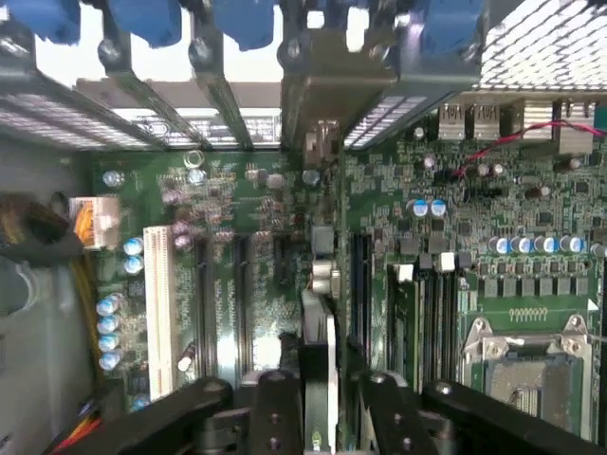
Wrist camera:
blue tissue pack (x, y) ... blue tissue pack not found
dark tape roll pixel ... no dark tape roll in this image
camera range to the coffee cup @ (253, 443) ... no coffee cup in this image
